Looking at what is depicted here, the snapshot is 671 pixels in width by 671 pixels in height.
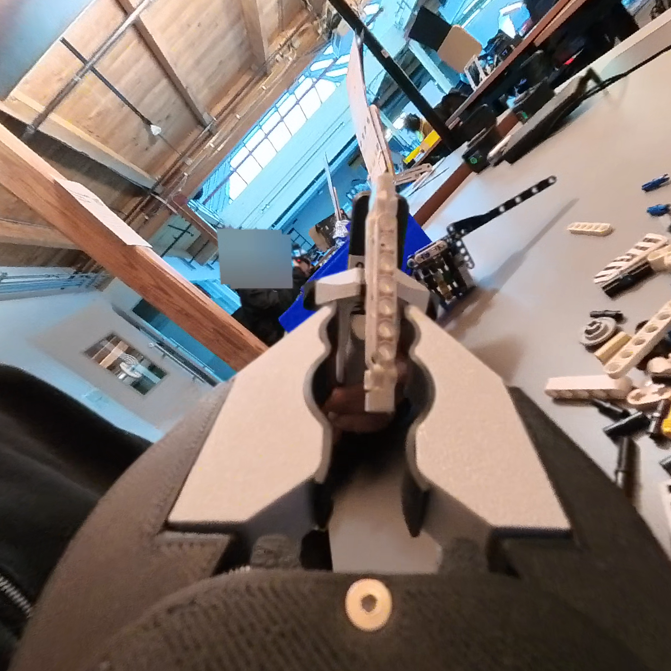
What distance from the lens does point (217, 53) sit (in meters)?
5.101

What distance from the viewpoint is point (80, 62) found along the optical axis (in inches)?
143.55

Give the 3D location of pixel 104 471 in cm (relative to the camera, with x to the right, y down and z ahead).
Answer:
(-18.5, 11.1, 33.0)

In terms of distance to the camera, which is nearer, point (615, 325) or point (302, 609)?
point (302, 609)

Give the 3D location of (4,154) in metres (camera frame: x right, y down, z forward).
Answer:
(-1.428, -0.787, 1.833)

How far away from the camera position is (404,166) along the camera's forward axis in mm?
4280

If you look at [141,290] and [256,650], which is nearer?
[256,650]

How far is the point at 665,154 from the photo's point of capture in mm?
256

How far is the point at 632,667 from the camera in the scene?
0.040 meters

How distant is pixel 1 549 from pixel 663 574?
306 millimetres

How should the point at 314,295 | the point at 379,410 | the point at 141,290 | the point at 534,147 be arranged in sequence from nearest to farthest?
the point at 379,410 → the point at 314,295 → the point at 534,147 → the point at 141,290

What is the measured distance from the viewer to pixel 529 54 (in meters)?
2.063

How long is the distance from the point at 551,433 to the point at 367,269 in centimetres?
8.9

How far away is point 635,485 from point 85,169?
5873mm

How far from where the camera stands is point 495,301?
1.008ft

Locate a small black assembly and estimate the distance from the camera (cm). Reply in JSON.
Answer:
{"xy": [446, 275], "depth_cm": 36.7}

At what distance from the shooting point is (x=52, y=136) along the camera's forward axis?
3622 mm

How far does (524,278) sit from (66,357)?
497.9 cm
